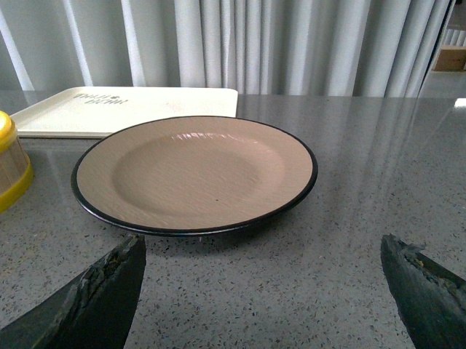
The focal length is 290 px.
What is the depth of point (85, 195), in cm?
22.6
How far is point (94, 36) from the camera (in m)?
0.641
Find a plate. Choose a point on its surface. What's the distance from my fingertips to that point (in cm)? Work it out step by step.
Where the fingertips would meet: pixel (256, 243), depth ≈ 10.0 cm
Plate: pixel (188, 174), depth ≈ 31.4 cm
Ahead = object depth - fingertip depth = 31.4 - 10.0 = 21.4 cm
Right of the fingertips ≈ -5.6 cm
Down from the fingertips ≈ -2.6 cm
Distance = √(ahead² + right² + down²) = √(21.4² + (-5.6)² + (-2.6)²) = 22.3 cm
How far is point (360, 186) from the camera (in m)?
0.332
